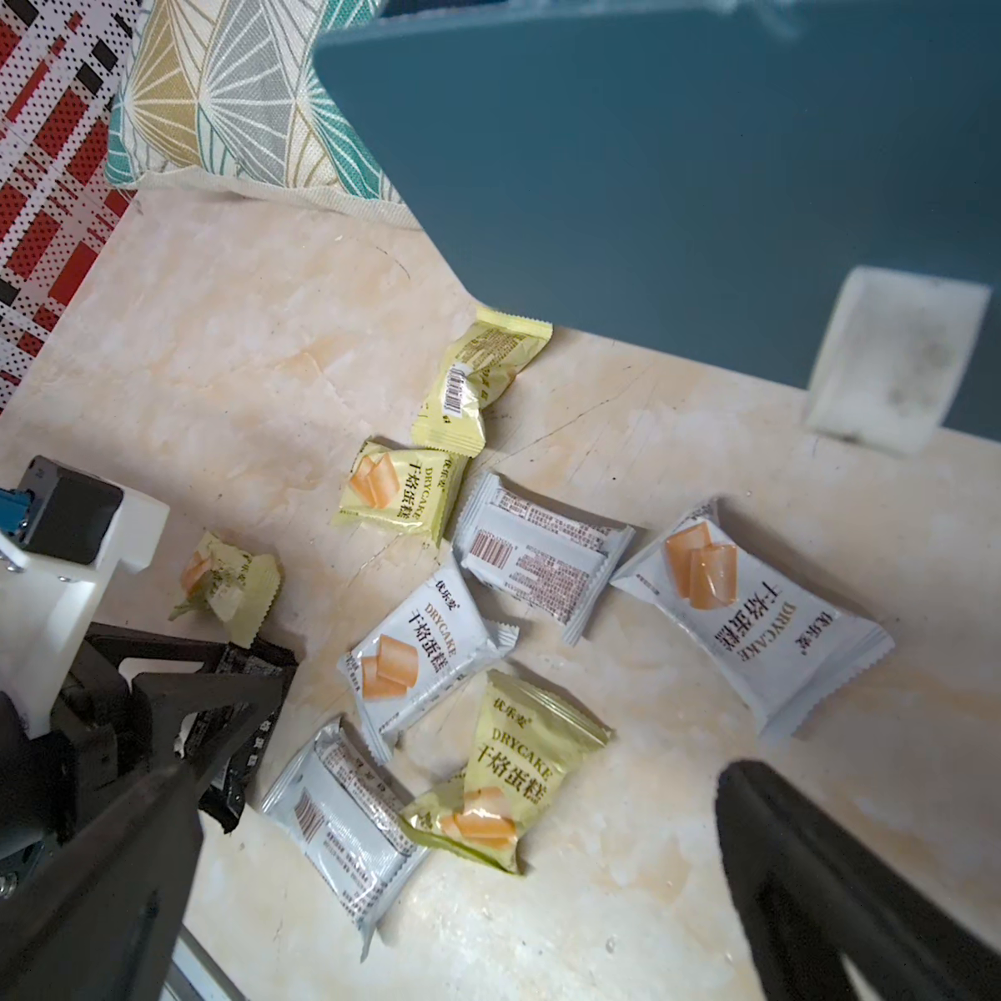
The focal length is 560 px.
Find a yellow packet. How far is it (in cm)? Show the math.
Location: (504, 342)
Edge pixels: (443, 359), (501, 394)
Size in pixels = √((501 − 443)² + (394 − 359)²) = 68 px
Physical size ≈ 3.5 cm
Depth = focal length × physical size / size in pixels = 560 × 3.5 / 68 = 28.8 cm
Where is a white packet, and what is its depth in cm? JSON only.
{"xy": [787, 648], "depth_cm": 20.6}
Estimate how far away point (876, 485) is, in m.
0.227
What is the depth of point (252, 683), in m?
0.277
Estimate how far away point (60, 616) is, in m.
0.210
